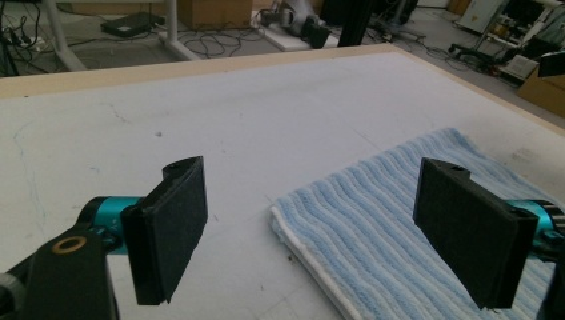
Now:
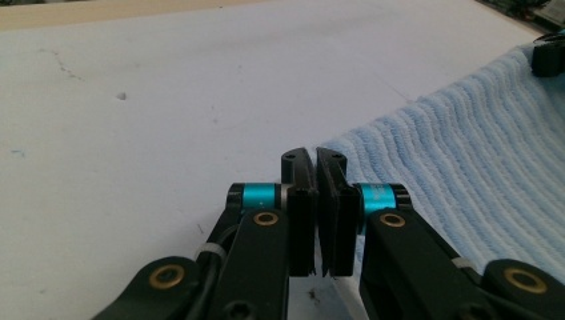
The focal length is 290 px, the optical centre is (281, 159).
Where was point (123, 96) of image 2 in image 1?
[159, 134]
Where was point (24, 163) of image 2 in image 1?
[99, 175]
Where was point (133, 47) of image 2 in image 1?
[164, 101]
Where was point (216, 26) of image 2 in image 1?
[223, 85]
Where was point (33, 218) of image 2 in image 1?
hidden
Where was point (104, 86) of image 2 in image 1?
[146, 127]
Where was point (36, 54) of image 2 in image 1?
[98, 106]
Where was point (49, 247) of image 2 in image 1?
hidden
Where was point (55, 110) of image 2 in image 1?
[114, 142]
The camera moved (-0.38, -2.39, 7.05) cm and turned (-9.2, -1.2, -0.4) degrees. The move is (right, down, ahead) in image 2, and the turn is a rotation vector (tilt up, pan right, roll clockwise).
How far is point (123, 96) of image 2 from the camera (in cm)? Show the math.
In image 1: (159, 134)
Lens distortion: small
Corrected for the turn = (159, 134) rotated by (9.2, 1.2, 0.4) degrees = (163, 86)
Shift in x = 163 - 123 = 40 px
Pixels from centre = 163 - 281 = -118 px
Depth = (focal length · move right - pixels from centre · move ahead) / shift = (290 · (-0.38) - (-118) · 7.05) / 40 = (-110.2 - (-831.9)) / 40 = 721.7 / 40 = 18.0 cm
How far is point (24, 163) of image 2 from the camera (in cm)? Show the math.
In image 1: (99, 175)
Lens distortion: small
Corrected for the turn = (99, 175) rotated by (9.2, 1.2, 0.4) degrees = (107, 127)
Shift in x = 107 - 24 = 83 px
Pixels from centre = 107 - 281 = -174 px
Depth = (focal length · move right - pixels from centre · move ahead) / shift = (290 · (-0.38) - (-174) · 7.05) / 83 = (-110.2 - (-1226.7)) / 83 = 1116.5 / 83 = 13.5 cm
